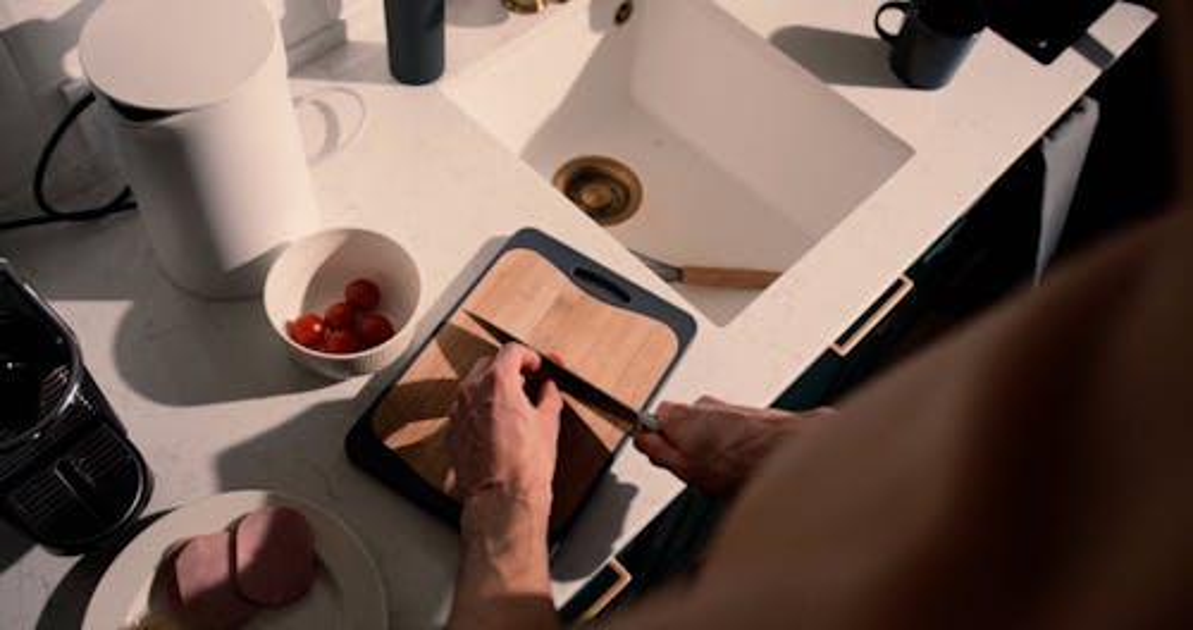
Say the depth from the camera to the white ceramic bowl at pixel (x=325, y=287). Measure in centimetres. 143.9 centimetres
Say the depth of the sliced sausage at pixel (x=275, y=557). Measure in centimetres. 128.7 centimetres
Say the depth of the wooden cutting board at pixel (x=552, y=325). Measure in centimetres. 147.1 centimetres
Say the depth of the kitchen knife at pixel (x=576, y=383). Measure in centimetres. 140.1 centimetres
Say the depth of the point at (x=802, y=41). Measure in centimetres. 172.3 centimetres
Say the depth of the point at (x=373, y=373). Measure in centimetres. 142.2 centimetres
